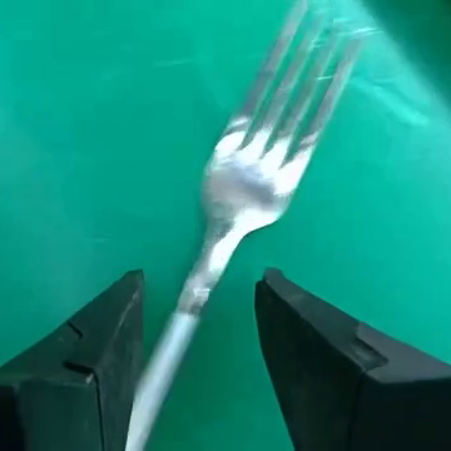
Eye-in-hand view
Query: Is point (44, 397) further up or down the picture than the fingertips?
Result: Down.
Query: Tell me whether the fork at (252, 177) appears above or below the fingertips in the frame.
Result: Above.
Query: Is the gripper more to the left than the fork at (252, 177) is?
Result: yes
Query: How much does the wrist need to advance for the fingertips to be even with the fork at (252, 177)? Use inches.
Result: Approximately 1.4 in.
